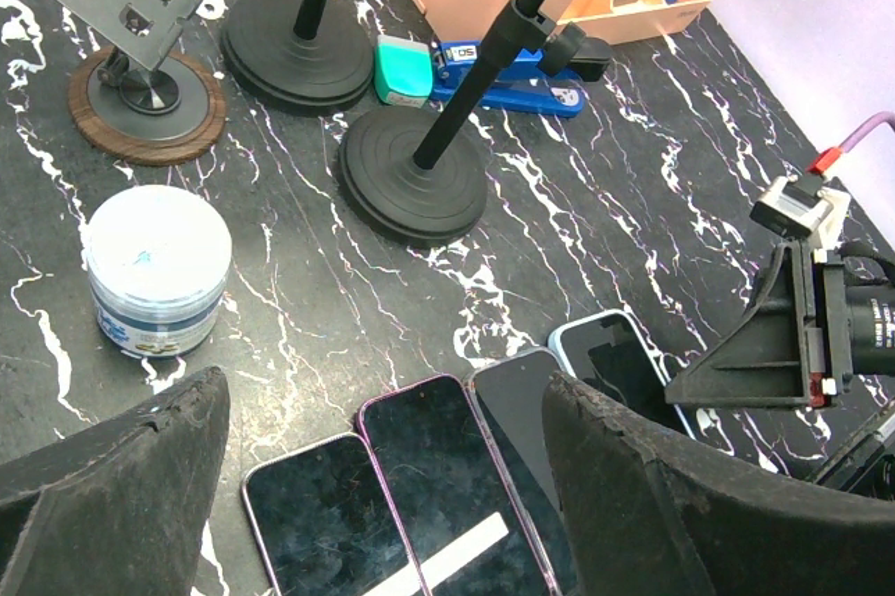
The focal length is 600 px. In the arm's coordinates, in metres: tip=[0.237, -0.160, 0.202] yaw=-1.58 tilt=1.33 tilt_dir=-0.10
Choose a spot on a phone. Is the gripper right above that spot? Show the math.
Phone: at (467, 541)
Where the gripper would land: (258, 488)
Offset right in the picture ≈ 0.117 m
Offset up in the picture ≈ -0.022 m
Picture right, in the arm's axes = (cos(yaw), sin(yaw)) = (cos(-1.58), sin(-1.58)) = (-0.009, -1.000)
Picture up, in the arm's axes = (-sin(yaw), cos(yaw)) = (1.000, -0.009)
Move = offset right × picture right + offset up × picture up = 0.117 × (-0.009, -1.000) + (-0.022) × (1.000, -0.009) = (-0.023, -0.117) m
Target = tip + move = (0.237, -0.160) + (-0.023, -0.117) = (0.214, -0.277) m
Length of the move = √((-0.023)² + (-0.117)²) = 0.119 m
Lined up (within 0.02 m)? 0.119 ≥ 0.02, so no
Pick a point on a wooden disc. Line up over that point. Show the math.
Wooden disc: at (145, 152)
Where the gripper would land: (258, 488)
Offset right in the picture ≈ -0.088 m
Offset up in the picture ≈ 0.192 m
Picture right, in the arm's axes = (cos(yaw), sin(yaw)) = (cos(-1.58), sin(-1.58)) = (-0.009, -1.000)
Picture up, in the arm's axes = (-sin(yaw), cos(yaw)) = (1.000, -0.009)
Move = offset right × picture right + offset up × picture up = -0.088 × (-0.009, -1.000) + 0.192 × (1.000, -0.009) = (0.193, 0.086) m
Target = tip + move = (0.237, -0.160) + (0.193, 0.086) = (0.430, -0.074) m
Length of the move = √(0.193² + 0.086²) = 0.211 m
Lined up to begin with (within 0.02 m)? 0.211 ≥ 0.02, so no
